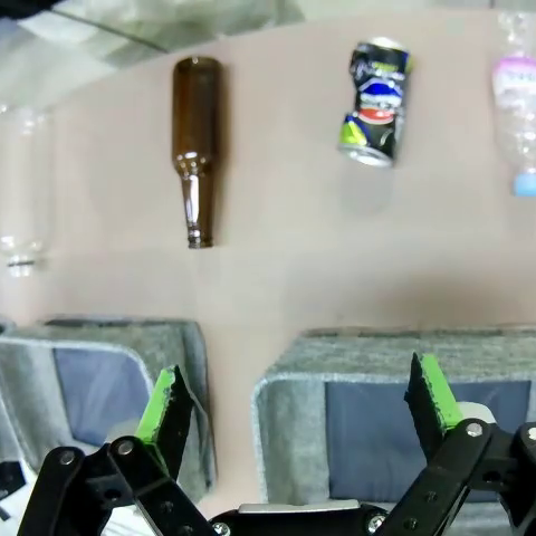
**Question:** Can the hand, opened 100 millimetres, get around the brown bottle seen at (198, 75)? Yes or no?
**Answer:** yes

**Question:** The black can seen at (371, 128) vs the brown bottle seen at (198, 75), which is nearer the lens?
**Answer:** the black can

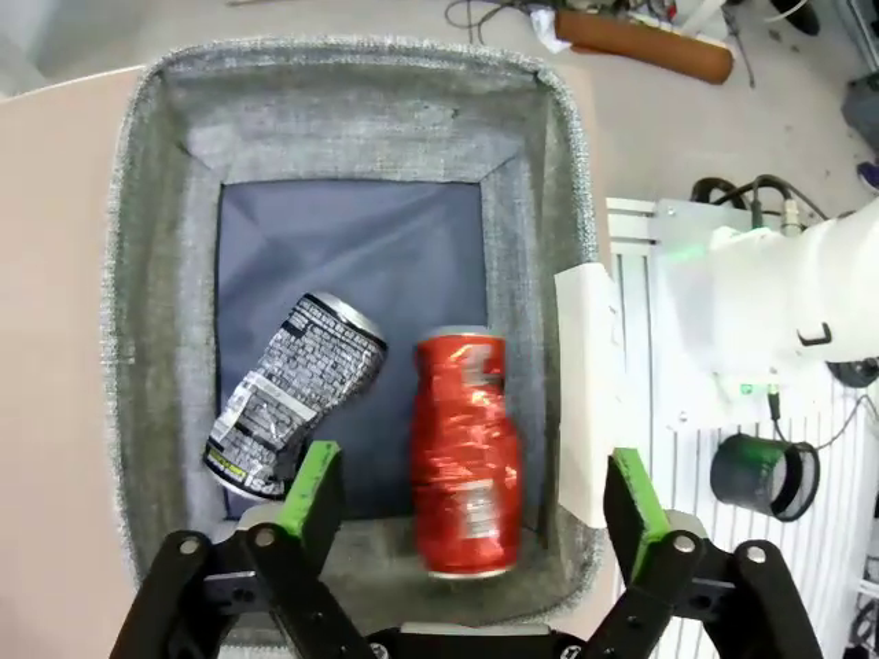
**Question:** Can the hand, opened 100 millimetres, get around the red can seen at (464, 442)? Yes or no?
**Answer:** yes

